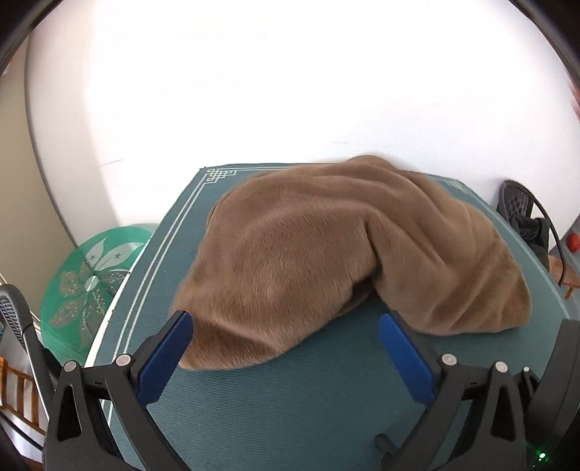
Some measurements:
Checking: how far is the spot at x=239, y=158 from my camera right now, in centimeters? Answer in JSON.
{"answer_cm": 50.8}
In this photo, does the spot at x=260, y=103 lie less than 20 centimetres from the point the shot was taken from? Answer in JSON.
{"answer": false}
Okay, the spot at x=414, y=407 versus the spot at x=190, y=109: which one's closer to the camera? Answer in JSON.
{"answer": "spot at x=414, y=407"}
Out of the spot at x=145, y=136 and the spot at x=227, y=359, which one is the farther away? Answer in JSON.
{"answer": "spot at x=145, y=136"}
I'd like the distance from the camera to the spot at x=342, y=69. In centimeters, please. Answer in JSON.
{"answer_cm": 37.6}
